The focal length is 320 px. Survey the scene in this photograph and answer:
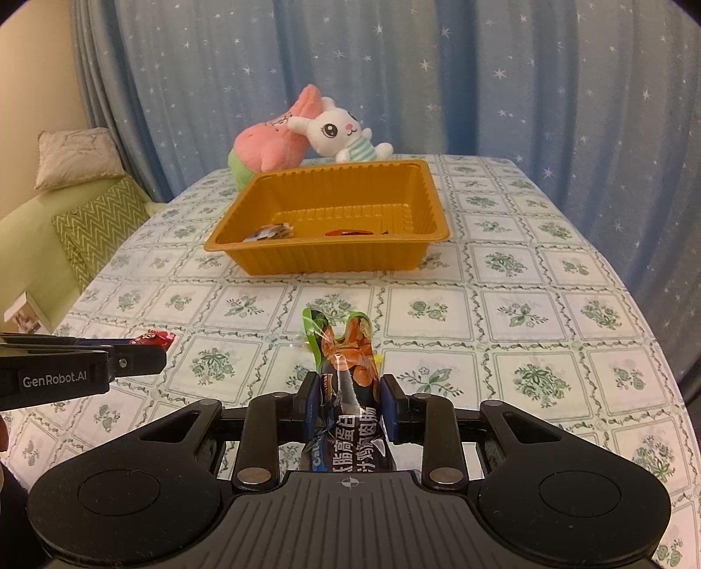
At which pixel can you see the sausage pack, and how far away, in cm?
[345,377], 13.3 cm

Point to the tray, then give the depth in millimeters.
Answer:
[328,258], 361 millimeters

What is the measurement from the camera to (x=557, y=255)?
14.63 inches

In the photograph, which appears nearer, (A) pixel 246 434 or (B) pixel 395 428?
(A) pixel 246 434

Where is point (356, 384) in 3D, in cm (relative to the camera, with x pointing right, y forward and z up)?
(0.3, 13.1, -3.3)

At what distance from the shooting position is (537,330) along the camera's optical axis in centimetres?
28.4

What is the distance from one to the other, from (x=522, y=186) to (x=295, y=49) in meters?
0.755

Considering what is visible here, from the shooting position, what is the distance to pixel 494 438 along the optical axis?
0.070 metres

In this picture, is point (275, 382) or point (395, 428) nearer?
point (395, 428)

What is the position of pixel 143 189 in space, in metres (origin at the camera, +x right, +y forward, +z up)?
(-0.938, 1.208, 0.515)

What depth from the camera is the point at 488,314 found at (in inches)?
12.22

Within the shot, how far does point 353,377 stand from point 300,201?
423mm

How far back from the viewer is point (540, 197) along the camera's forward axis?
0.492 metres

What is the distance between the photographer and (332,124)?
1.752 feet

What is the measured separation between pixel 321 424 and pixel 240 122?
1071 mm

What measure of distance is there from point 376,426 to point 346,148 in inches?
21.63

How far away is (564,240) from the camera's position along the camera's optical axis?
39.0cm

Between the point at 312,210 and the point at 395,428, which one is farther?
the point at 312,210

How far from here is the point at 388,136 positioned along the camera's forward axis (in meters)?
0.810
